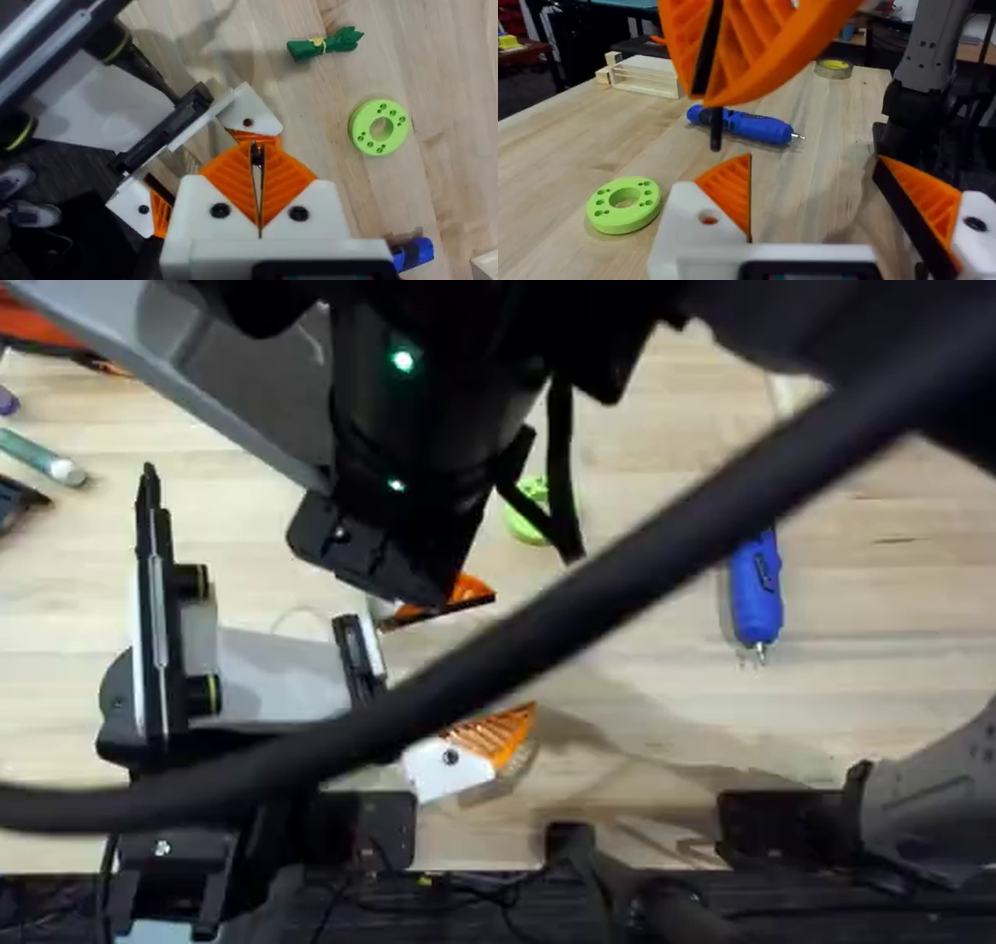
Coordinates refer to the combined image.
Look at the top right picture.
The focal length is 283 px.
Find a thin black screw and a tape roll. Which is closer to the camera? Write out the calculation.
Thin black screw: at (716, 127), depth ≈ 12.0 cm
Tape roll: at (833, 69), depth ≈ 79.2 cm
Depths: 12.0 < 79.2
Closer: thin black screw
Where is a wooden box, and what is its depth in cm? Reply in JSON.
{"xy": [646, 75], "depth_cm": 66.6}
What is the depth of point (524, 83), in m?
2.783
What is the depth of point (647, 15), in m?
1.694
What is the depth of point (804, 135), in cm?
54.0
